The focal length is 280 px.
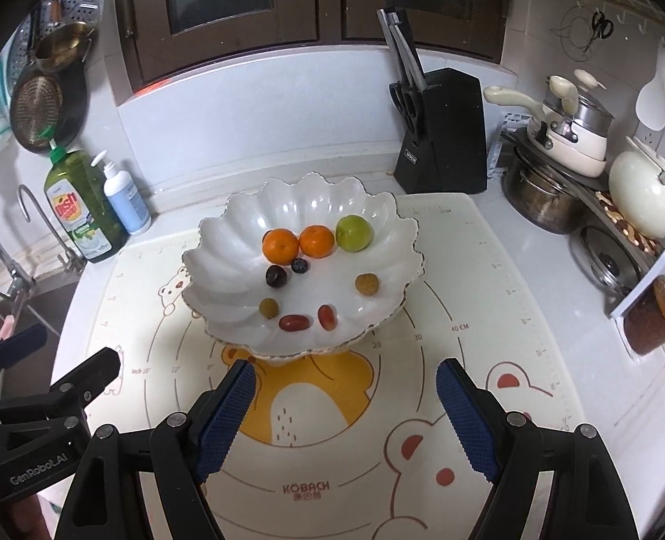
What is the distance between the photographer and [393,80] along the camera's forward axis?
40.2 cm

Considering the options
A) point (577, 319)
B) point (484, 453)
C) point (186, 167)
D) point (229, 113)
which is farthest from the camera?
point (186, 167)

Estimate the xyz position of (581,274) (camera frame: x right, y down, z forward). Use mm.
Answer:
(439, 1, 348)

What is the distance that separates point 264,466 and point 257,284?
0.725 ft

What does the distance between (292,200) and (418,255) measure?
0.694 feet

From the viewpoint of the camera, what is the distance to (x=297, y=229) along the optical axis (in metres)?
0.41

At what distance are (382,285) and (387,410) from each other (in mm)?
142

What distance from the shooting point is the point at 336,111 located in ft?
1.44

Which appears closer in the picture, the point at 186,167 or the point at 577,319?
the point at 577,319

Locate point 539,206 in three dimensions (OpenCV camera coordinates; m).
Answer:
(0.375, -0.123, 0.399)

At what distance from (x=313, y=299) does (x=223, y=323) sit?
4.36 inches

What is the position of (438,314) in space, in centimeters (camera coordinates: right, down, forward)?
(12.9, 5.4, 32.0)

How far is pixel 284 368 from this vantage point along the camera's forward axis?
286 millimetres

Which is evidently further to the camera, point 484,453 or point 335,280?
point 335,280

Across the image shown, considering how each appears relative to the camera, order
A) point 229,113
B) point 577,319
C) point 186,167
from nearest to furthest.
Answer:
point 577,319
point 229,113
point 186,167

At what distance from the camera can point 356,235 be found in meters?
0.35

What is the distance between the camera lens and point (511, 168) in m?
0.45

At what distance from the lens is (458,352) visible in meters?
0.29

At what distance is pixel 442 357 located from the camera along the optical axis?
28.4cm

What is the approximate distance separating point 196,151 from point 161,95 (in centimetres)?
13.3

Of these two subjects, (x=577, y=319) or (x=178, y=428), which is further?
(x=577, y=319)

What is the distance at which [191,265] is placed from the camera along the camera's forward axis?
0.31m

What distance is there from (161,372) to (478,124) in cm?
57.8
